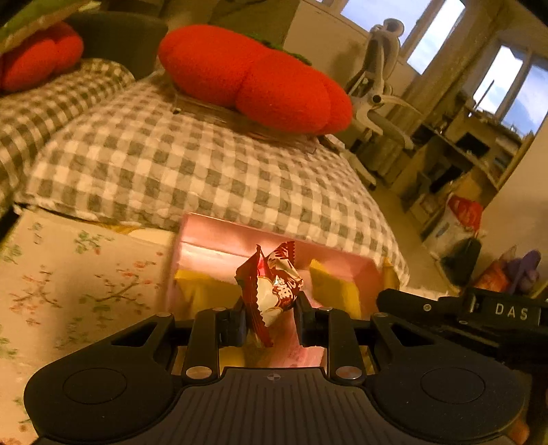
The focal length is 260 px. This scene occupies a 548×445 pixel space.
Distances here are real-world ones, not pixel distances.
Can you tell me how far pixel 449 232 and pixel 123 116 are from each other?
179.6 centimetres

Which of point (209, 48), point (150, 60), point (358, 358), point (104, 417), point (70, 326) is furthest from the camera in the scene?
point (150, 60)

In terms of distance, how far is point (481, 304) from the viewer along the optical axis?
103 mm

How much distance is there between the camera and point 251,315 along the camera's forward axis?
0.396ft

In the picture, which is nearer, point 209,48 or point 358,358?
point 358,358

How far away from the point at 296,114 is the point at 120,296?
0.308 metres

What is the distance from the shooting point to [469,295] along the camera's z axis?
0.356ft

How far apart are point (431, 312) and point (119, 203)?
282 millimetres

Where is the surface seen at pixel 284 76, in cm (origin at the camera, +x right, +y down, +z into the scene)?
(1.3, -22.0, 30.4)

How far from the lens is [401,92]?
6.070 feet

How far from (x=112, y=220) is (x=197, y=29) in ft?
1.071

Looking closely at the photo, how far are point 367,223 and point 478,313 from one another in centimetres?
27.8

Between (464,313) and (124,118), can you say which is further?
(124,118)

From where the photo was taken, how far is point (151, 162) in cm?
23.5

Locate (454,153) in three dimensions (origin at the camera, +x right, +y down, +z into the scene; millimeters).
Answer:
(1490, -684, 1654)

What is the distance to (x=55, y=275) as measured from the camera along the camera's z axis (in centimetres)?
16.3

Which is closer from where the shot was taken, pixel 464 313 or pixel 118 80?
pixel 464 313

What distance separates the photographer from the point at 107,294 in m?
0.184

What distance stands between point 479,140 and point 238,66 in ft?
7.774

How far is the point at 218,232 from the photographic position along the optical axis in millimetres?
269

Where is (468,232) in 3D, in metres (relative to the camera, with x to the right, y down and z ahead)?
(1.257, -0.025, 1.309)

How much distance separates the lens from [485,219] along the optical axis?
1.410m

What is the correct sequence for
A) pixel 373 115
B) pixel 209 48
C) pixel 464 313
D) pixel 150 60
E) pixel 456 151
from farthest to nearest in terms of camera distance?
pixel 456 151
pixel 373 115
pixel 150 60
pixel 209 48
pixel 464 313
